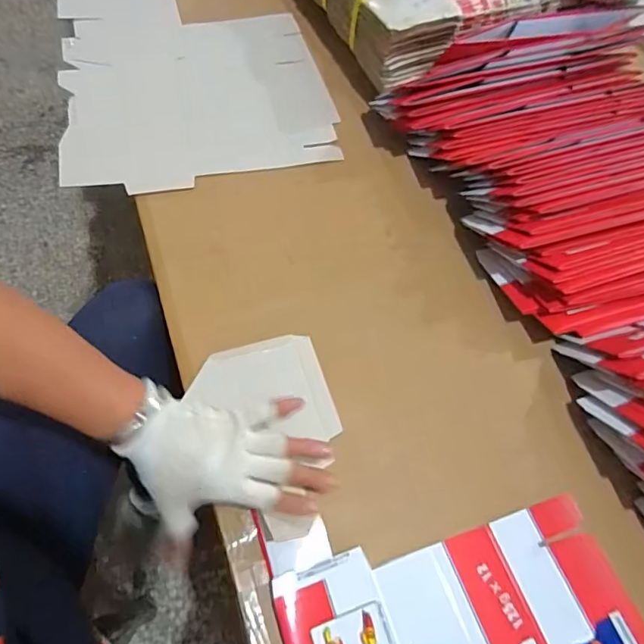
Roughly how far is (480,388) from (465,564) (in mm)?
167

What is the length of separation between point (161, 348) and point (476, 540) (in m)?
0.35

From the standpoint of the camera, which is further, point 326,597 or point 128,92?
point 128,92

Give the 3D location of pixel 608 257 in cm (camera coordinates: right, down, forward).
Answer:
(29.5, -6.9, 55.5)

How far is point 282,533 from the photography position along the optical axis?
0.43 metres

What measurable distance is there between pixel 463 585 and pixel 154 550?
0.79 m

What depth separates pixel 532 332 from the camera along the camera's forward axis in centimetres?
59.1

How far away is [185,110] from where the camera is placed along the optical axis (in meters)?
0.67

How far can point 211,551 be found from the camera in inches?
42.24

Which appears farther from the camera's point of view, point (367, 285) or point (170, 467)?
point (367, 285)

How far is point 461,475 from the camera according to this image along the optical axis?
1.654ft

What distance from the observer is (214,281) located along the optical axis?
553 mm

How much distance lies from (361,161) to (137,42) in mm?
409

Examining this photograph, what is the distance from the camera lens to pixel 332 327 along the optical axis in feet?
1.79

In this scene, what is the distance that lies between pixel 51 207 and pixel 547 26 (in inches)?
53.39

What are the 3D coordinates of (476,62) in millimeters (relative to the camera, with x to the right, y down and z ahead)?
(192, -329, 631)

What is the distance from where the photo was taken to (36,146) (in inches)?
59.08

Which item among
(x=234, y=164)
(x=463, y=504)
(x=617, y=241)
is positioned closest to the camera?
(x=463, y=504)

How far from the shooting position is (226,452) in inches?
16.63

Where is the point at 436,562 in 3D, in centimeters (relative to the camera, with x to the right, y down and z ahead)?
(9.6, 20.8, 46.7)

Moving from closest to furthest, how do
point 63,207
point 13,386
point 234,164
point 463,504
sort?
1. point 13,386
2. point 463,504
3. point 234,164
4. point 63,207

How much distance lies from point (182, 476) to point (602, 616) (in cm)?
37.6

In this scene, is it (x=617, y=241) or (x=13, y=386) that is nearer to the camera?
(x=13, y=386)
